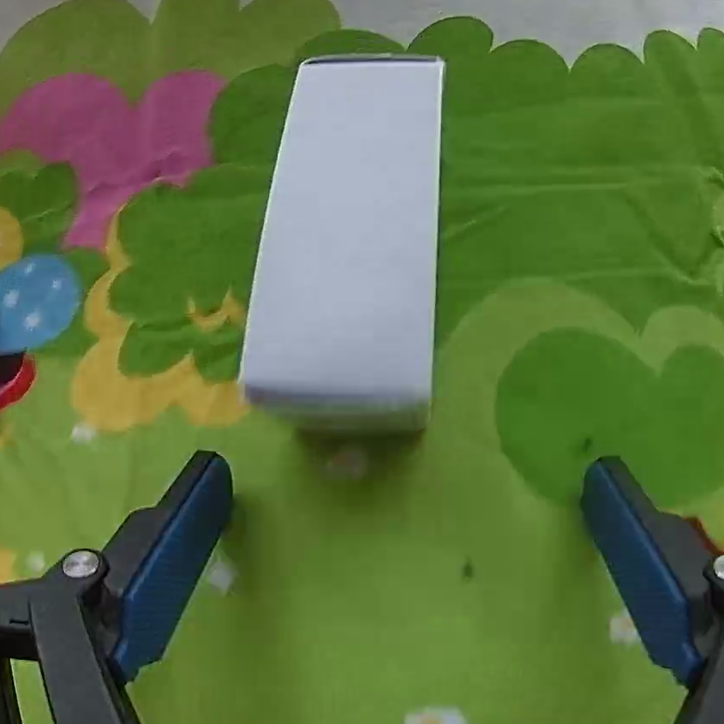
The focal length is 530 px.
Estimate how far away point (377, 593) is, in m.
0.11
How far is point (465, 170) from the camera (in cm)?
15.5
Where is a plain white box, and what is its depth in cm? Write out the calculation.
Position in the image: (341, 304)
Endpoints: (261, 238), (437, 245)
Size in pixels = √((437 - 261)² + (245 - 238)²) = 176 px
Physical size ≈ 3.5 cm
Distance = focal length · physical size / size in pixels = 530 · 3.5 / 176 = 10.5 cm
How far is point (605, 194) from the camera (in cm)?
15.0
